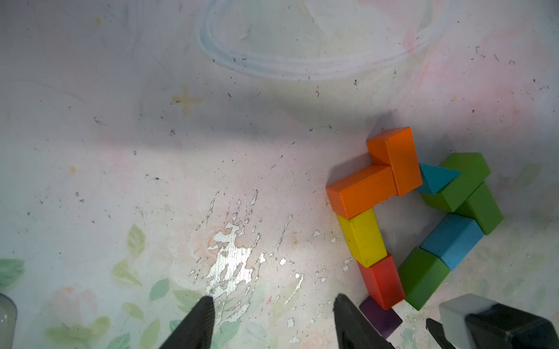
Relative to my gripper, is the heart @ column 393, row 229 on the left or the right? Right, no doubt.
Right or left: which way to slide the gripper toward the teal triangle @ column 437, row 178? right
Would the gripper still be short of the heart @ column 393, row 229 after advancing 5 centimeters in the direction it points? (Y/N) Y
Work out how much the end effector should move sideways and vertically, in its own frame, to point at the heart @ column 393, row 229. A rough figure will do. It's 15 centimeters right and 7 centimeters down in the gripper's frame.
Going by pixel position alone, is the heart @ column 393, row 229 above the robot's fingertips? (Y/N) Y.
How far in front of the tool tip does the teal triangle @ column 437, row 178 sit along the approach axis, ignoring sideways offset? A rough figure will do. 13 centimeters forward.
